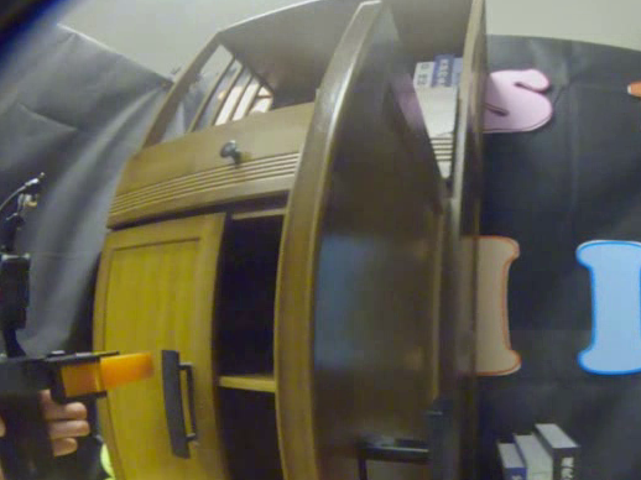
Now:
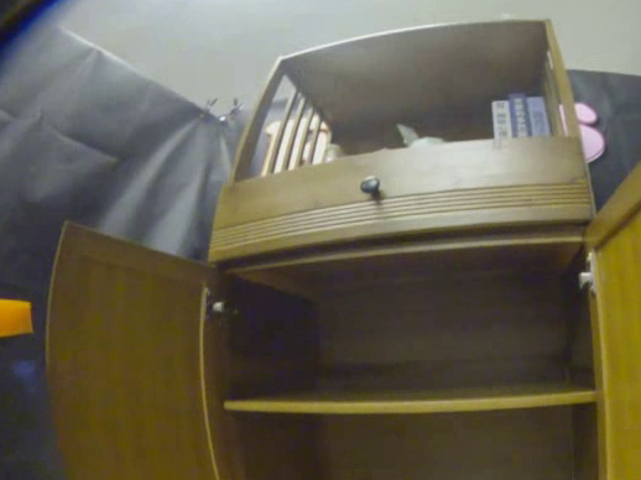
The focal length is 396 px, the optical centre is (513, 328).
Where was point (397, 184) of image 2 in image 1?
[261, 147]
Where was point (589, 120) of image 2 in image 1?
[539, 87]
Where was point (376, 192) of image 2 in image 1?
[237, 155]
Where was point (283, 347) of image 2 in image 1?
hidden
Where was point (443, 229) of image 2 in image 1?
[287, 192]
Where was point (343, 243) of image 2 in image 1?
[205, 208]
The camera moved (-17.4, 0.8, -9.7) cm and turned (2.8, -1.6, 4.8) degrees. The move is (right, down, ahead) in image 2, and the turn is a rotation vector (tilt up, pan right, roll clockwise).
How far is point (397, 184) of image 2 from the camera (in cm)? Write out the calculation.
In image 1: (261, 147)
Lens distortion: too large to triangulate
Depth ≈ 49.9 cm
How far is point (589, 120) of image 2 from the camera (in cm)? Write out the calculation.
In image 1: (539, 87)
Lens distortion: too large to triangulate
Depth ≈ 95.4 cm
